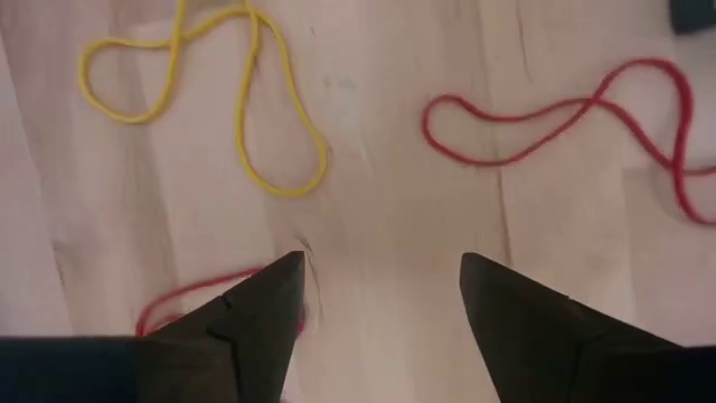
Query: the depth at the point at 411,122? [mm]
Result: The point at 411,122 sits about 138mm away.
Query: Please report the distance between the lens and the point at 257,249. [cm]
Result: The camera is 14.6cm from the point at 257,249.
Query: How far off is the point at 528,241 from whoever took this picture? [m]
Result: 0.141m, roughly.
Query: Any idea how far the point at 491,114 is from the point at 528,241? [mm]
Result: Roughly 51mm.
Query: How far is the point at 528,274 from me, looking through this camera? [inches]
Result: Around 5.6in.
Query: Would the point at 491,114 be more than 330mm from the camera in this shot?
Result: no
